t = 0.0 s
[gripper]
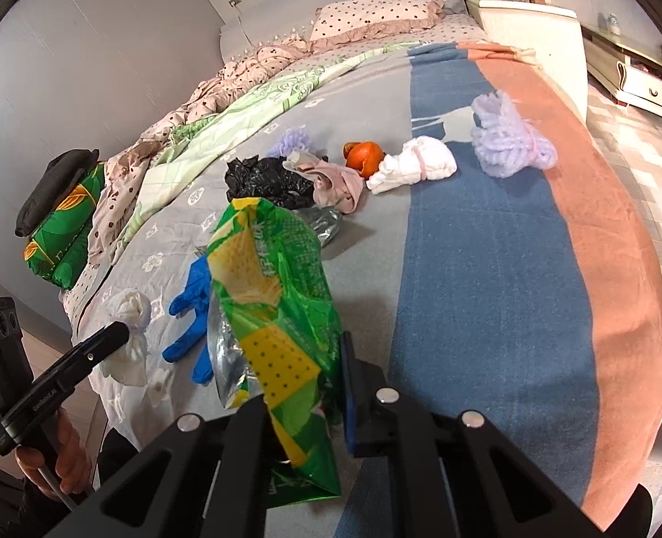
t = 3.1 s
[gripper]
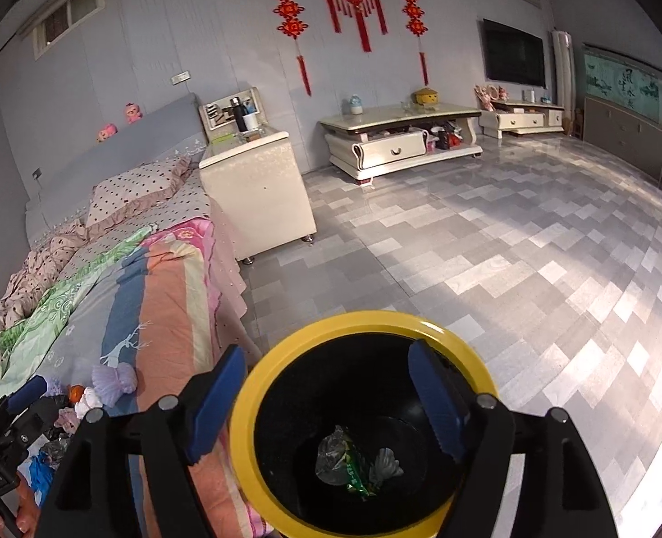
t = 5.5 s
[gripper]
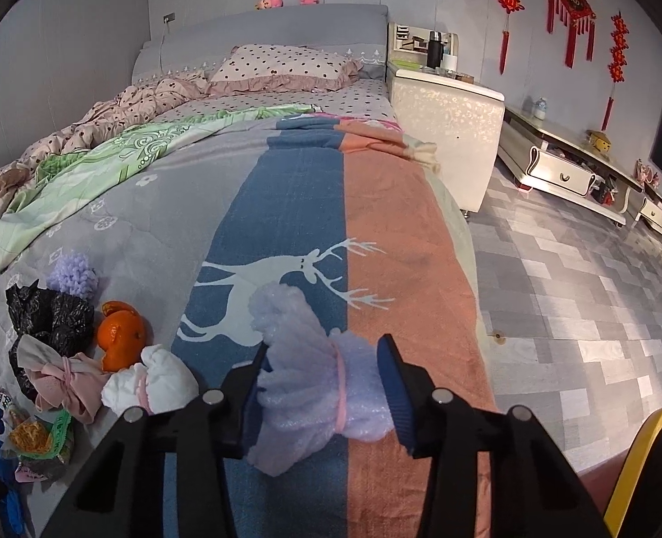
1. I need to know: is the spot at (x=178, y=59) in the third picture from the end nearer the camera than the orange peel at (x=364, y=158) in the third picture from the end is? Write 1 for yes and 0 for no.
0
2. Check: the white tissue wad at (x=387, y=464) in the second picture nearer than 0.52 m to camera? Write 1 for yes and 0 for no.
1
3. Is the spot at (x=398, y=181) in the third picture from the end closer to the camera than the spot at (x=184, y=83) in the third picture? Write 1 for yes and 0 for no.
1
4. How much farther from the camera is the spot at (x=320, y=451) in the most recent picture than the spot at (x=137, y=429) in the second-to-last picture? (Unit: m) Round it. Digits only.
0.07
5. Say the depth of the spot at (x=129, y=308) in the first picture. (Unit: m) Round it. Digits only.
0.18
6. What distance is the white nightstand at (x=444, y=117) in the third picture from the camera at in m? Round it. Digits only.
0.87
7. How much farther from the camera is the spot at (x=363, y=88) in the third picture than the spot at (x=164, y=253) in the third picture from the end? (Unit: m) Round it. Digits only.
0.69
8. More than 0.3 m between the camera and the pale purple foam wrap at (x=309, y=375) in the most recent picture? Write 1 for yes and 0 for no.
0
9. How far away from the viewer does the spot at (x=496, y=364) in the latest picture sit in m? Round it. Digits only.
0.68
